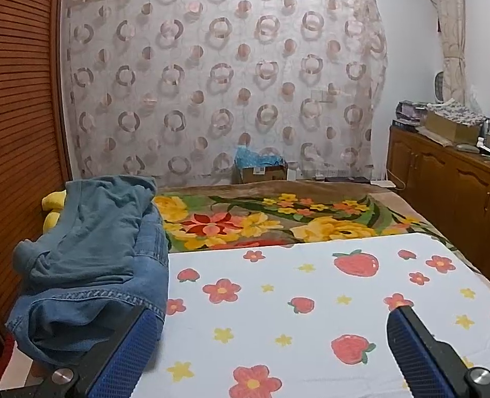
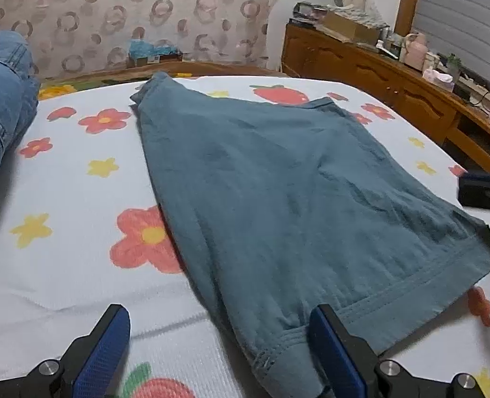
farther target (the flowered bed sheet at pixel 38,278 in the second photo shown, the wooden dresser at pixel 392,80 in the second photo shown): the wooden dresser
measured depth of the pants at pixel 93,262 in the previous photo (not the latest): 31 cm
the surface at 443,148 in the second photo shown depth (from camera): 116 cm
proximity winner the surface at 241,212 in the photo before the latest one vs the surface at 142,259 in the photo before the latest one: the surface at 142,259 in the photo before the latest one
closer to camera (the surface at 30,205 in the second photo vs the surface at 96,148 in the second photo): the surface at 30,205 in the second photo
